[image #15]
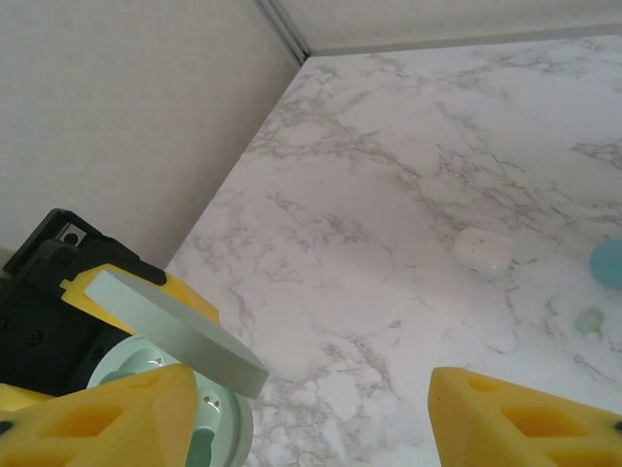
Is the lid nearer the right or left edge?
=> left
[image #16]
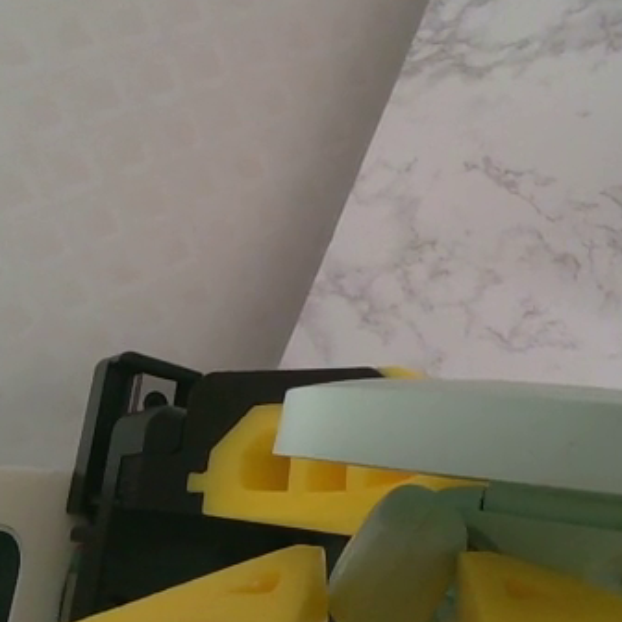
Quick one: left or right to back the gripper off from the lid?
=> left
